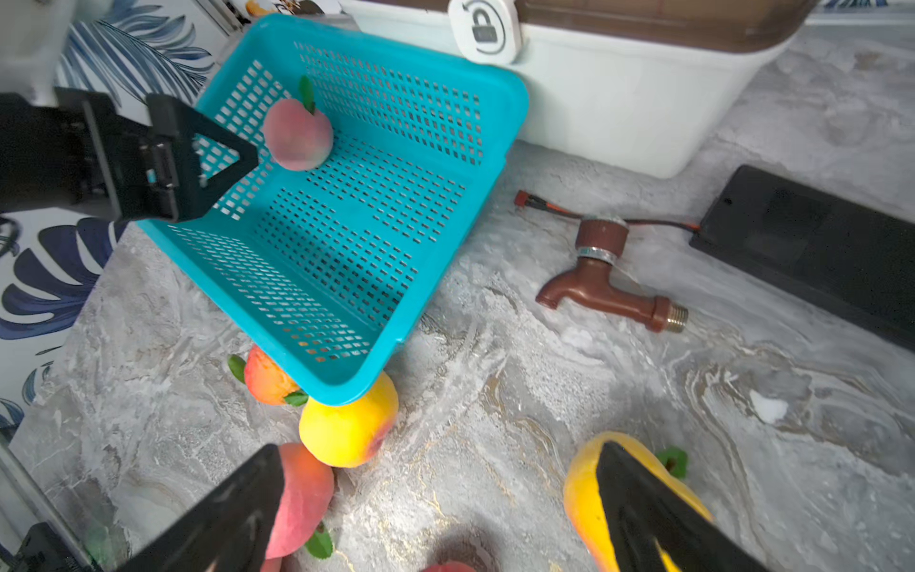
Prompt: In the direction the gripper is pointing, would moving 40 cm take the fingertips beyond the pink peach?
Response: Yes.

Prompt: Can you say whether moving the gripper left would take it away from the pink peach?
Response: No.

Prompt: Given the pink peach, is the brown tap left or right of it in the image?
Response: right

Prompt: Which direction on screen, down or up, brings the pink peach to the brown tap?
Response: down

